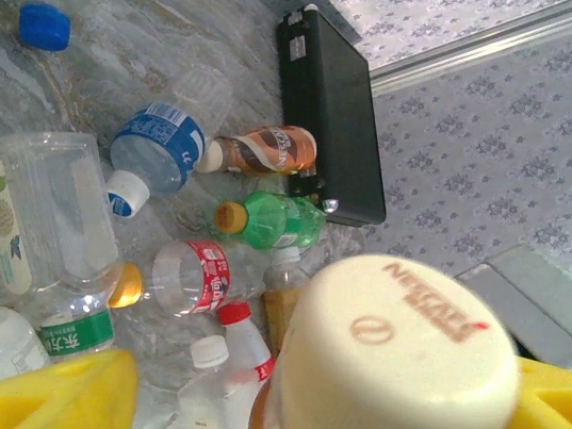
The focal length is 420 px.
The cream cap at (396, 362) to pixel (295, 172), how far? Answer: 20.2 inches
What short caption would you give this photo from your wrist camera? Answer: Assorted drink bottles on a marbled surface
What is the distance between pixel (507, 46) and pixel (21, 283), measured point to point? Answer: 32.3 inches
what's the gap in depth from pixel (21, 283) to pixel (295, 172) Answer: 12.6 inches
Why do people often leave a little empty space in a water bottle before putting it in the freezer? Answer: Water expands as it freezes, so a full bottle could crack or burst.
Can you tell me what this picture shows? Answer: A cream-coloured bottle cap marked Nescafé is close to my camera between yellow gripper fingers, with assorted plastic bottles and a black case on a grey marbled surface beyond it.
